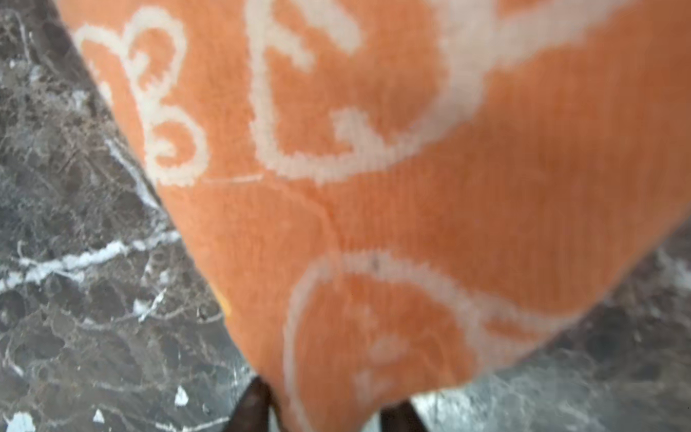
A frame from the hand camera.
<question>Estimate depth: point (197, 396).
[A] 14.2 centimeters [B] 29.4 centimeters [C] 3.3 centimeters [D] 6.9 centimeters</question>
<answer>A</answer>
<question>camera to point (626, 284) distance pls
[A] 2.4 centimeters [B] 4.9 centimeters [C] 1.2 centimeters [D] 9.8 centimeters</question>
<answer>D</answer>
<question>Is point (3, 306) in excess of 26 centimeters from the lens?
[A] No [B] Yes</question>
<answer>A</answer>
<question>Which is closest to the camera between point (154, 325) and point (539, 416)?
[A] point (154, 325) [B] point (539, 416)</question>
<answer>B</answer>
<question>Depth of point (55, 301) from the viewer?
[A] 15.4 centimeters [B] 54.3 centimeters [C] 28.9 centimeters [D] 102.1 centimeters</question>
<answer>A</answer>
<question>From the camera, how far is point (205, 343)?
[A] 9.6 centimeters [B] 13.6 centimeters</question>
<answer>B</answer>
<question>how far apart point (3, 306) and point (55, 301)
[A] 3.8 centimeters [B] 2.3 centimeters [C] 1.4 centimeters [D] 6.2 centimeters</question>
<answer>A</answer>
